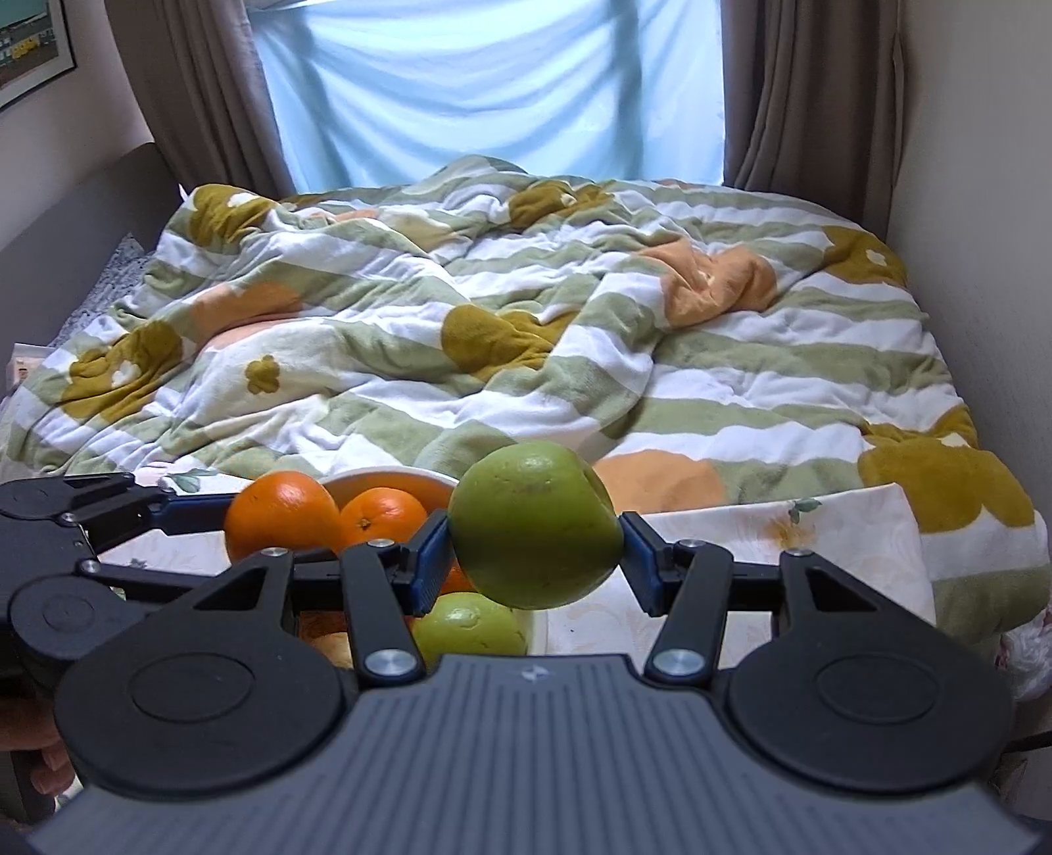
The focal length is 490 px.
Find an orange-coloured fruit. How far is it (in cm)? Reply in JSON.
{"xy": [283, 509], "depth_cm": 17.6}
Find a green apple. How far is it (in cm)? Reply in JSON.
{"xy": [534, 529], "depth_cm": 11.1}
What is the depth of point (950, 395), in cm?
47.6
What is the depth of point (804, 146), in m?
0.935
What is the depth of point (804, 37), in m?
0.717
